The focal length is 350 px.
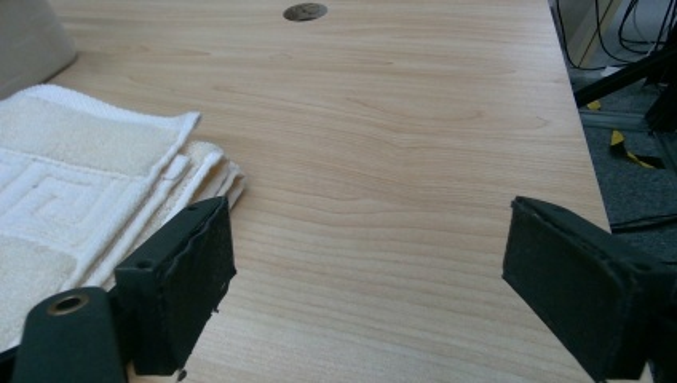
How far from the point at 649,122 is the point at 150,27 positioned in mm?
1405

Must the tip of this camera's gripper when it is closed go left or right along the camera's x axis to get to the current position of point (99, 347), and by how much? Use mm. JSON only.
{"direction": "left", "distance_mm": 43}

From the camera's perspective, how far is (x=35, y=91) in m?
0.206

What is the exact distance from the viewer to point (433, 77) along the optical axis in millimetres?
275

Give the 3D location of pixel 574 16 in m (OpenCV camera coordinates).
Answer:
(0.845, -0.625, 1.233)

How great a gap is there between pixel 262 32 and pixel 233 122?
0.148 m

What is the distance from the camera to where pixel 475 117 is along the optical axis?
239mm

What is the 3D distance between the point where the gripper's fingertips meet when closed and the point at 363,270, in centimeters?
6.5

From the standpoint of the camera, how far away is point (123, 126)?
0.190 meters

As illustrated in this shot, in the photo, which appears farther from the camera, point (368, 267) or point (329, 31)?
point (329, 31)

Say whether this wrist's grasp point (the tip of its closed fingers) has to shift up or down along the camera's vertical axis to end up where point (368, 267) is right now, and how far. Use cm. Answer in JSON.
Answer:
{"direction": "down", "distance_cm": 3.1}

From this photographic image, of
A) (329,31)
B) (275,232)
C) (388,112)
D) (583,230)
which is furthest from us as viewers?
(329,31)

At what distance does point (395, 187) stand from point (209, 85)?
0.627 ft

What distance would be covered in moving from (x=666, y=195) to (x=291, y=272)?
118.5cm

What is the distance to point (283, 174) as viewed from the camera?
0.217 metres

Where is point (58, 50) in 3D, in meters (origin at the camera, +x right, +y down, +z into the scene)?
(-0.262, -0.132, 0.323)

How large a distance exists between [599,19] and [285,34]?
1296mm

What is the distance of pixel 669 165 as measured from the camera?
995 millimetres

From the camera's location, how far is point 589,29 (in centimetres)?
118.6

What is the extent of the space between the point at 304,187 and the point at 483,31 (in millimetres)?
241

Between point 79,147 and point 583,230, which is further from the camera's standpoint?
point 79,147

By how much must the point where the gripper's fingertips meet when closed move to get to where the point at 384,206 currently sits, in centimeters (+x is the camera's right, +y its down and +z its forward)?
(1.7, 0.2, 8.2)

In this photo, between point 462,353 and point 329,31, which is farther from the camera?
point 329,31

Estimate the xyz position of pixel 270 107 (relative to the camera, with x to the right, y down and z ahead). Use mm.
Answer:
(-51, -64, 265)

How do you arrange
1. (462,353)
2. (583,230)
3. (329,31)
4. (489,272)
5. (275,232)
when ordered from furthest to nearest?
(329,31), (275,232), (489,272), (462,353), (583,230)

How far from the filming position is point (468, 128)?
0.232m

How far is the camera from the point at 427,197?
0.644 feet
